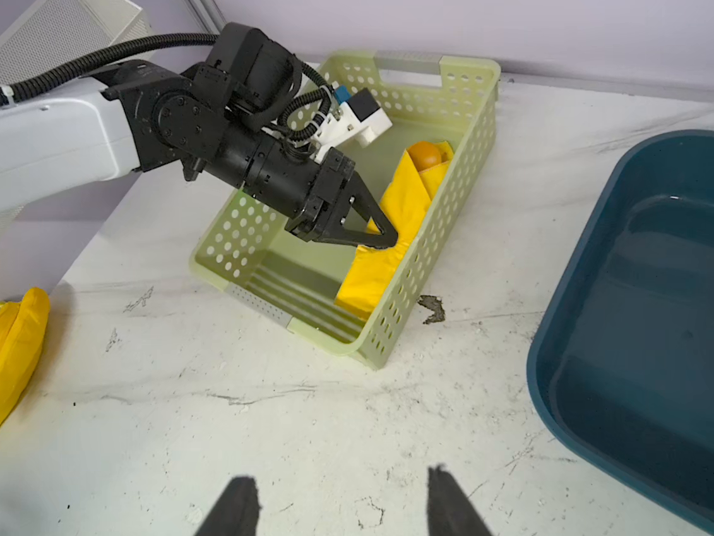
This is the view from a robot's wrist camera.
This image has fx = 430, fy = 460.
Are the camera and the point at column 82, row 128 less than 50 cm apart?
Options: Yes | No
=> Yes
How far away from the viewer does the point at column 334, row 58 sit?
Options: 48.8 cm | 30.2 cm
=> 48.8 cm
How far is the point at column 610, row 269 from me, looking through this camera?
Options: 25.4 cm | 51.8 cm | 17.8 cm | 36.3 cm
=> 36.3 cm
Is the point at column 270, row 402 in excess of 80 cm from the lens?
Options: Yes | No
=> No
